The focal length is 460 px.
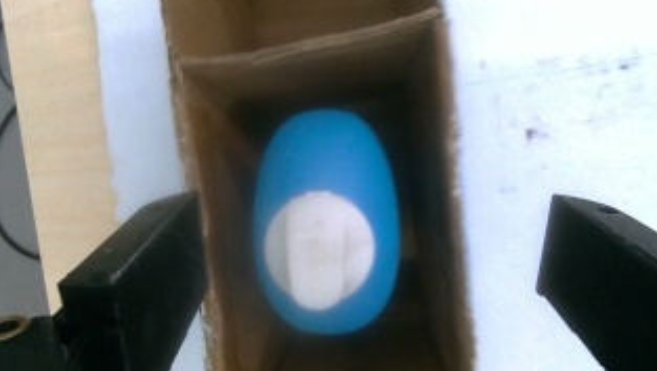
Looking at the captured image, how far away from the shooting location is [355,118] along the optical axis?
17.5cm

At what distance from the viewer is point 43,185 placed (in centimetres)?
37.1

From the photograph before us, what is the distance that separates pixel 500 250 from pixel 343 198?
21.7 centimetres

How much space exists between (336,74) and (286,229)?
0.095m

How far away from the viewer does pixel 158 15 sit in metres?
0.345

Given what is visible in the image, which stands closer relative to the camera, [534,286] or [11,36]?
[534,286]

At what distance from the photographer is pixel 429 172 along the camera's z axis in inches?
7.98

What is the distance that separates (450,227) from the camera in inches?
6.43

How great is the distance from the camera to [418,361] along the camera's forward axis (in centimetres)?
22.1

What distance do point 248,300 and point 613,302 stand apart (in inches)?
6.34

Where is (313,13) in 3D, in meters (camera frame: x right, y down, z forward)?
(-0.010, -0.121, 0.327)

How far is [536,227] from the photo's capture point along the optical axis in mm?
316

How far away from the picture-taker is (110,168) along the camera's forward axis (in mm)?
360

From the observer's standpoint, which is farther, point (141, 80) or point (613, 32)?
point (141, 80)

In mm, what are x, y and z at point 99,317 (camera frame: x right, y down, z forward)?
(-34, 20, 67)

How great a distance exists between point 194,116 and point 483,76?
21.9 centimetres

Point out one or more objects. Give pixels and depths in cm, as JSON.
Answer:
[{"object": "bottle", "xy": [330, 223], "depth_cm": 13.2}]
